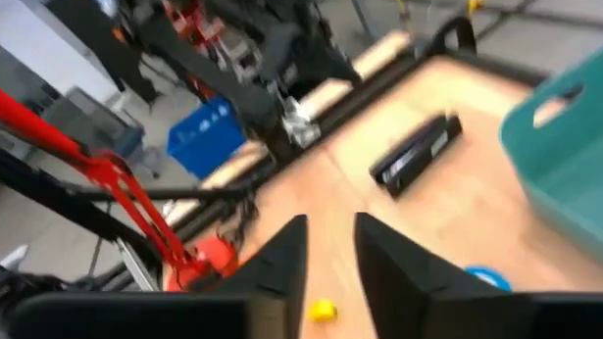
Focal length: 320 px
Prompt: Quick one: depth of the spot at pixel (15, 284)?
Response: The spot at pixel (15, 284) sits about 62.4 cm away.

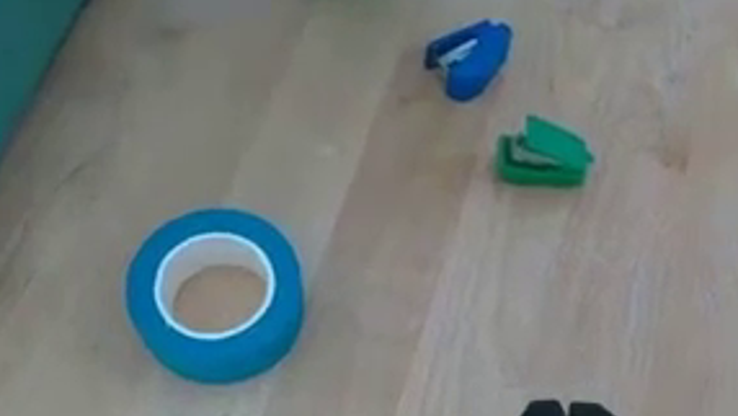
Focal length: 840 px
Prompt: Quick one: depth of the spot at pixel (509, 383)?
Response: The spot at pixel (509, 383) sits about 32.1 cm away.

